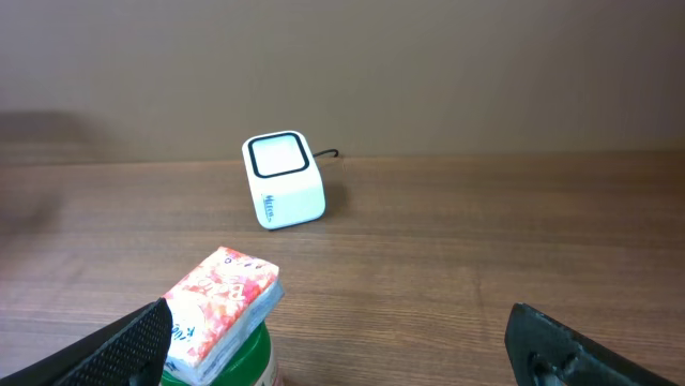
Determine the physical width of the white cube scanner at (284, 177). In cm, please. About 8.7 cm
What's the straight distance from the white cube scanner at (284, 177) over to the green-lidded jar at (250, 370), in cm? About 26.8 cm
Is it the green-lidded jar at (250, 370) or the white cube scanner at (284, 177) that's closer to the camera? The green-lidded jar
